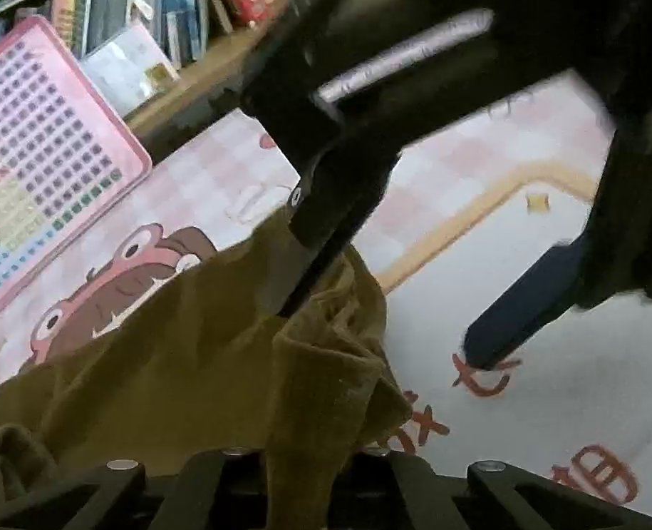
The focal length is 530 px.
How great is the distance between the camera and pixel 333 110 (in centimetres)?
10.6

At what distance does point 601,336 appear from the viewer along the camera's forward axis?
179 millimetres

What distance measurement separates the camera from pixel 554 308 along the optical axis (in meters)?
0.149

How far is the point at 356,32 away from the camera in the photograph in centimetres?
9.5

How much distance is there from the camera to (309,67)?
3.87 inches

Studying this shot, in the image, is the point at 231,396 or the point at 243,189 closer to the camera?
the point at 231,396

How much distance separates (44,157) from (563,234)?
0.447 m

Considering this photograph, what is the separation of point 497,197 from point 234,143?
0.837ft

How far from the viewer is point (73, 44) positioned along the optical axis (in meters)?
0.481

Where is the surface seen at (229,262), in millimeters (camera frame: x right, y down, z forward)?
(-46, -2, 254)

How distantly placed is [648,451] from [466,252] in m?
0.123

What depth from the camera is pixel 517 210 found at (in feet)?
0.798

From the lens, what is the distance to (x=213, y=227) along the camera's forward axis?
1.171 feet

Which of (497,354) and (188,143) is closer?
(497,354)

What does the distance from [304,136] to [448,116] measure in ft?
0.099

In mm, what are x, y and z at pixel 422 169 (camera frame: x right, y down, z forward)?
(55, -54, 297)

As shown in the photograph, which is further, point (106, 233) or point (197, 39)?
point (197, 39)
